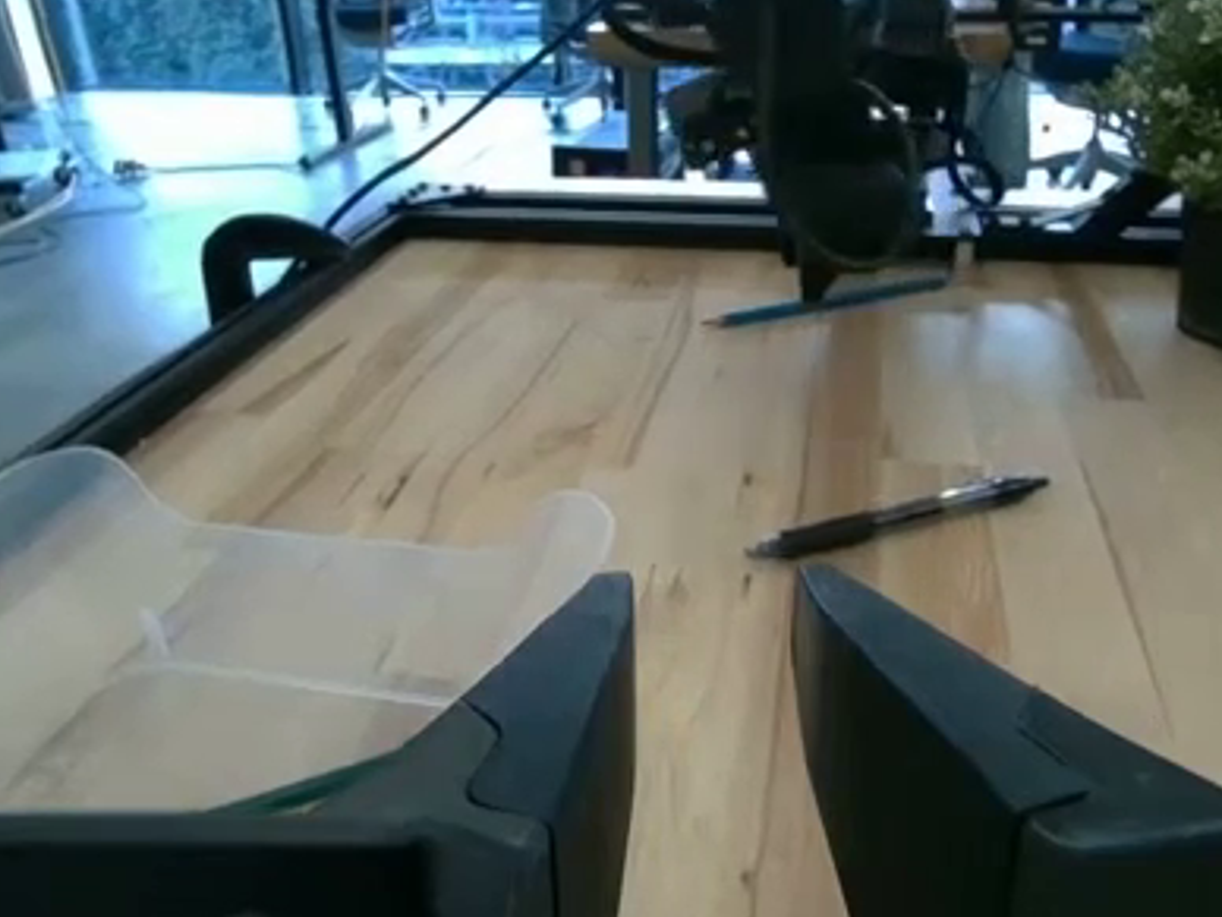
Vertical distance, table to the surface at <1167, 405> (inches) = 0.0
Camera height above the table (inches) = 9.4
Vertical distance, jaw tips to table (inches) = 6.7
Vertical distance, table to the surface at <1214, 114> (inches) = 5.1
